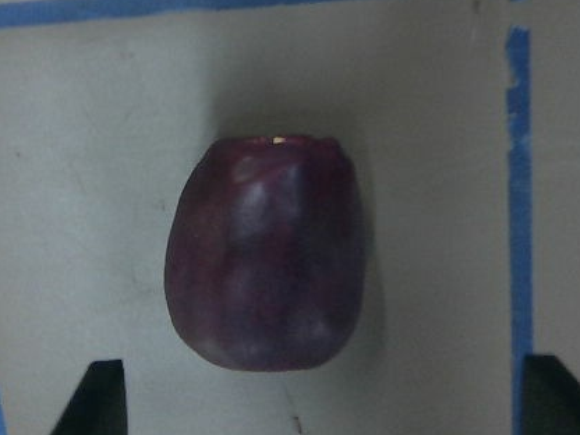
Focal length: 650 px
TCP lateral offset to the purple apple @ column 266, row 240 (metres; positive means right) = -0.013
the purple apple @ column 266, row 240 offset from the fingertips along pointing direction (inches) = 2.4
